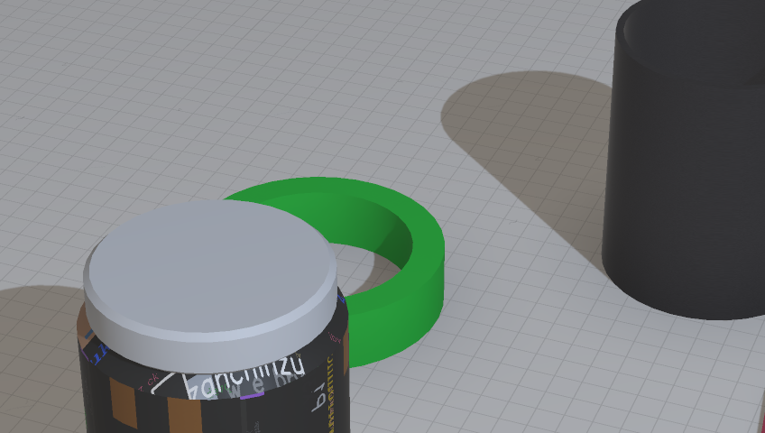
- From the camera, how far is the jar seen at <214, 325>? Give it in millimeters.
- It's 598 mm away.
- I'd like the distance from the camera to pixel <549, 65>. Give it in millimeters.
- Looks like 979 mm.
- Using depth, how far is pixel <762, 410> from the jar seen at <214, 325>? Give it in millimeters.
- I get 247 mm.
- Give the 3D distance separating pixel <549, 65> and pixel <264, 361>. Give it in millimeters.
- About 408 mm, straight-line.
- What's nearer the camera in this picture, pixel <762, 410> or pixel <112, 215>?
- Pixel <762, 410>.
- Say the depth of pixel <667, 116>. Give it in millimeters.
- 765 mm from the camera.
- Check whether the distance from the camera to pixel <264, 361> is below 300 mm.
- No.
